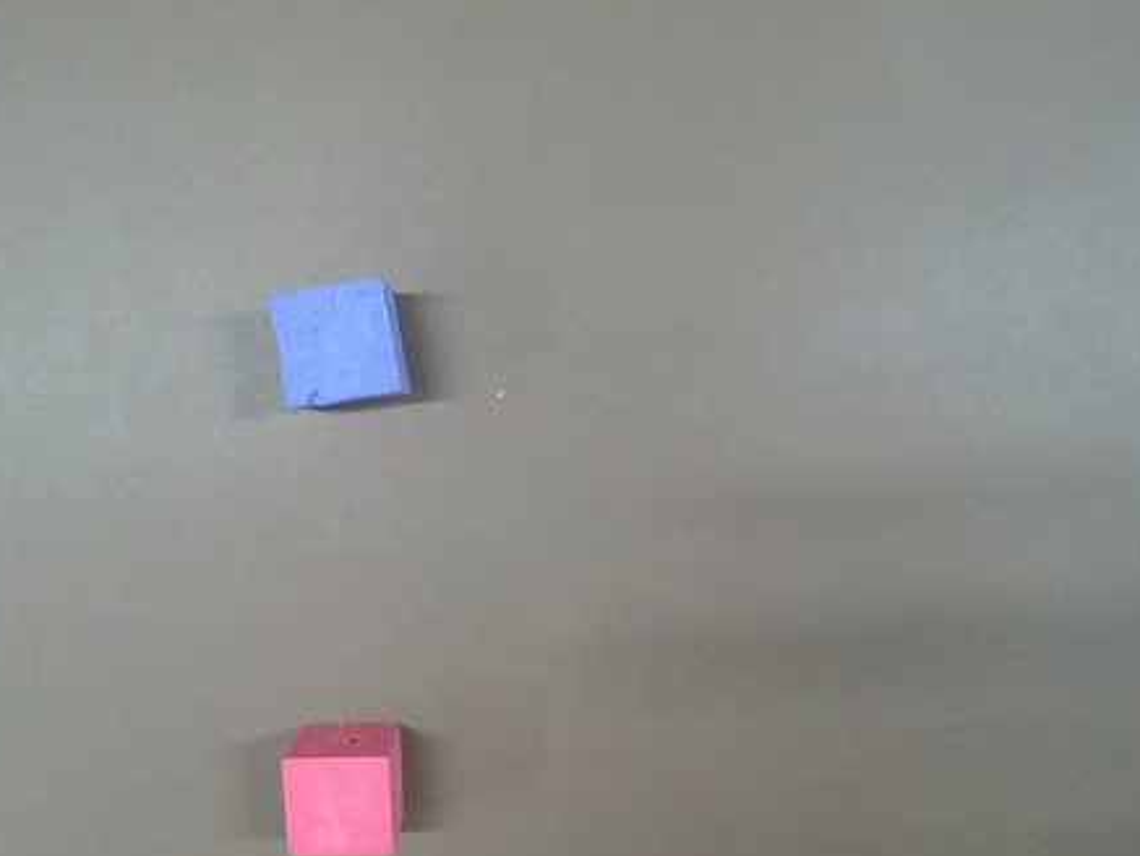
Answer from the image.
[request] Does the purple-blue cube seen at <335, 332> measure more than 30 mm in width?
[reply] Yep
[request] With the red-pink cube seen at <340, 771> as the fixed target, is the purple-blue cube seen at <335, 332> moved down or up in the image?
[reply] down
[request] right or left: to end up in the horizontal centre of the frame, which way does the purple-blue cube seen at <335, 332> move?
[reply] right
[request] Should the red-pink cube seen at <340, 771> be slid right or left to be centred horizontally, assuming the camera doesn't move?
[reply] right
